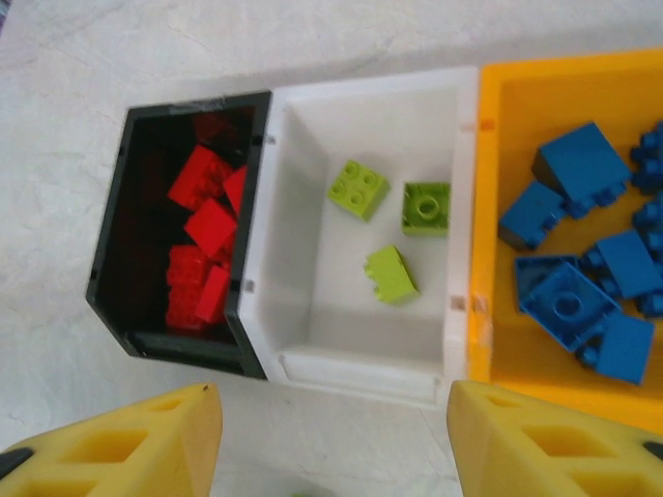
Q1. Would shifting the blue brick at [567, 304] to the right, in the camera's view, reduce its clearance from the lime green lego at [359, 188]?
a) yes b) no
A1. b

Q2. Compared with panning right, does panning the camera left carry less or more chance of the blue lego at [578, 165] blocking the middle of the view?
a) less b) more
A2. a

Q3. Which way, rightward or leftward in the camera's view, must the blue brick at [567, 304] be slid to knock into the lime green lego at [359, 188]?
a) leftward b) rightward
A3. a

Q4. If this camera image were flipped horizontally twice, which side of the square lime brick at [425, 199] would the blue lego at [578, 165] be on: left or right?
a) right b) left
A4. a

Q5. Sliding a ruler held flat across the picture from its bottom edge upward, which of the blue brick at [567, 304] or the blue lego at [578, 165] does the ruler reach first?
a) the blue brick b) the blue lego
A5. a

